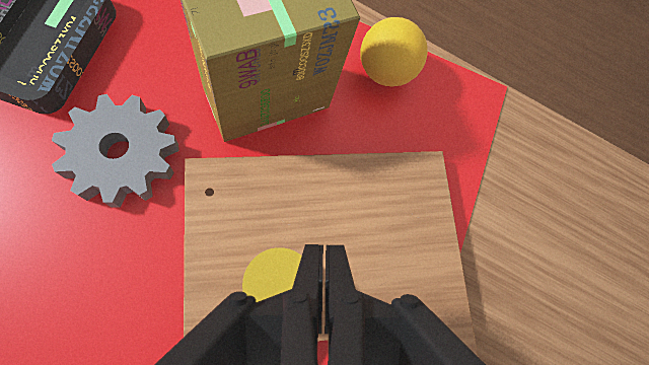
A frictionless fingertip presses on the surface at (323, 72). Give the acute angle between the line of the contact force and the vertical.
90 deg
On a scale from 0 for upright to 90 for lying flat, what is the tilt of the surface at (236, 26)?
90 deg
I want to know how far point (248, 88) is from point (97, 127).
9 centimetres
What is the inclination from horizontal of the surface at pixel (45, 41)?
0 deg
